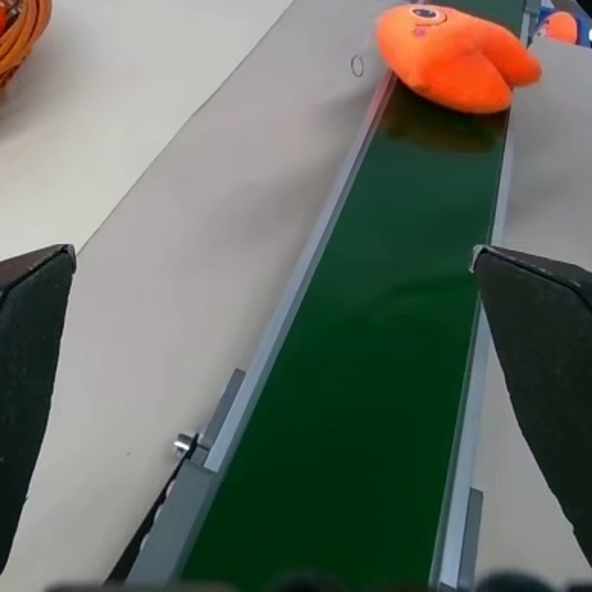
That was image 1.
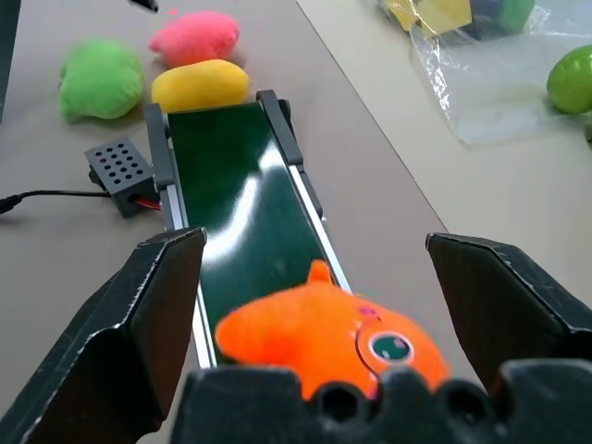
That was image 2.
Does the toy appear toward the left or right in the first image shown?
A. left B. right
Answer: B
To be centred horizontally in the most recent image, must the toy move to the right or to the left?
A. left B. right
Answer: B
